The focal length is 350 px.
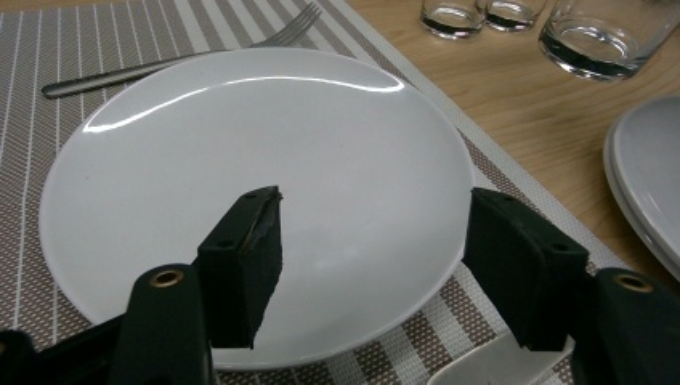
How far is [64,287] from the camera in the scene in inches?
4.88

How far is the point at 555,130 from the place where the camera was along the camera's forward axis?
233 millimetres

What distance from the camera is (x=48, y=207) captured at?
14.6 centimetres

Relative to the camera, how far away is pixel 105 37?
26.6 cm

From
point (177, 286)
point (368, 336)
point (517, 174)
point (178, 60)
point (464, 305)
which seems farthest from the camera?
point (178, 60)

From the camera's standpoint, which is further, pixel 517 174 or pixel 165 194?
pixel 517 174

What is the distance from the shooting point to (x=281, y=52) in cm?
23.5

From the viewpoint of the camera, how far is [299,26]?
0.277 meters

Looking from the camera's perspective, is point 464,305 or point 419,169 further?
point 419,169

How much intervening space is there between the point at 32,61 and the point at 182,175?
0.546ft

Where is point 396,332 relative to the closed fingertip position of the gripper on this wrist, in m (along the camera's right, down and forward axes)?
(0.013, 0.049, 0.027)

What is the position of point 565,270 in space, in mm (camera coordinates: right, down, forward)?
(45, 15, 69)

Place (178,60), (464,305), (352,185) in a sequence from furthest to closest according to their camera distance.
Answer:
(178,60) > (352,185) > (464,305)

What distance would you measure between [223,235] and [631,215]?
0.617 ft

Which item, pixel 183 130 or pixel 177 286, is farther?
pixel 183 130

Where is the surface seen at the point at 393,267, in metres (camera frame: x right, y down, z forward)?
(0.023, 0.032, 0.151)

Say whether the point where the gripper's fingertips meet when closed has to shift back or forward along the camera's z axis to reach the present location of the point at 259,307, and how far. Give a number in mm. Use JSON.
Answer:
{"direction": "back", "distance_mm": 36}

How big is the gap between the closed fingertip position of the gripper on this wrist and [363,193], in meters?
0.067

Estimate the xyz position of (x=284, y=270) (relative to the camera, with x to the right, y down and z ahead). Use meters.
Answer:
(-0.024, 0.033, 0.151)

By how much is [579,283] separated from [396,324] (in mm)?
69

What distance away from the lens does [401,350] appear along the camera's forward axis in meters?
0.137

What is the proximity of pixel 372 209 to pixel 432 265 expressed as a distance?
0.139 feet

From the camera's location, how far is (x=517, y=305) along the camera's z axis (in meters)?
0.078

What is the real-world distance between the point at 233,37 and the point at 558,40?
25.9 cm

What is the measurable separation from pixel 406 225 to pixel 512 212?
83mm

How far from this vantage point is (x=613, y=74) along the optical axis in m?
0.265

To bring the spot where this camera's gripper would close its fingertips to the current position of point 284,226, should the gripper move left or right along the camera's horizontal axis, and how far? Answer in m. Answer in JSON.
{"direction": "left", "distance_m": 0.036}
